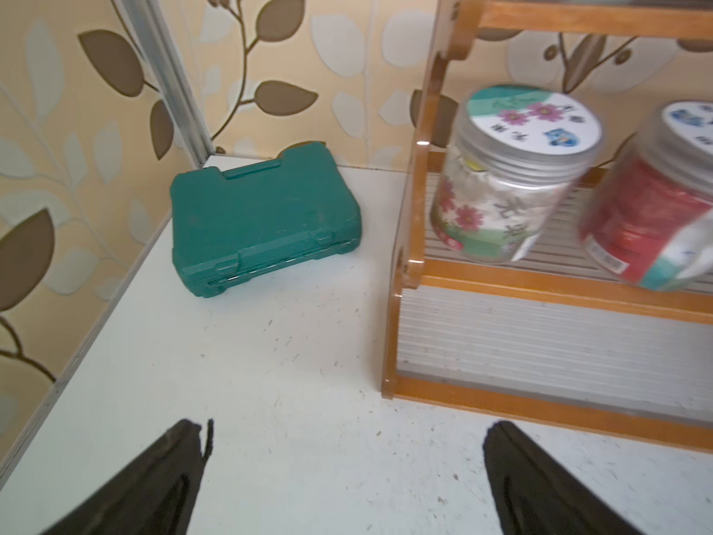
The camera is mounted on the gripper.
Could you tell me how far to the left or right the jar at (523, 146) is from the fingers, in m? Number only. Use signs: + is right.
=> +0.097
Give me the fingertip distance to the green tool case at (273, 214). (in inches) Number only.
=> 13.1
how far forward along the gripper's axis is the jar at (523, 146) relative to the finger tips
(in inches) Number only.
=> 4.4
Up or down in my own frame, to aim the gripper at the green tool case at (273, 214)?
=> down
